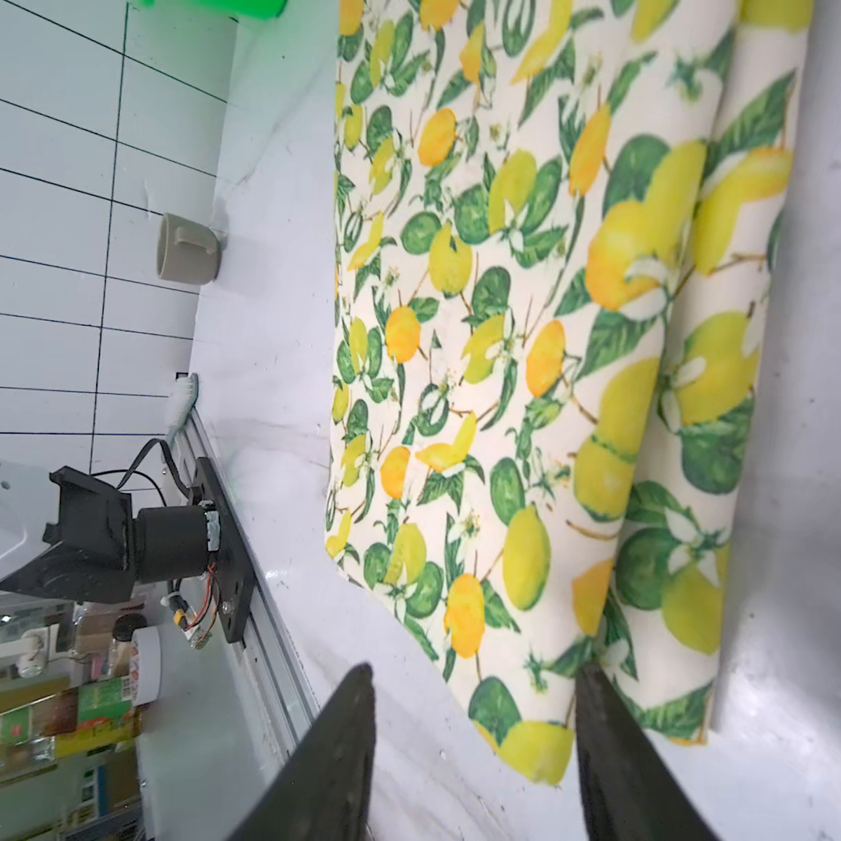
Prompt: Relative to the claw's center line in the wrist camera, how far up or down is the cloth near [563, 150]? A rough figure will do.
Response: Up by 4in.

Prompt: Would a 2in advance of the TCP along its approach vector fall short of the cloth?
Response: Yes.

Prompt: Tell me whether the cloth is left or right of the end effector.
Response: Right.

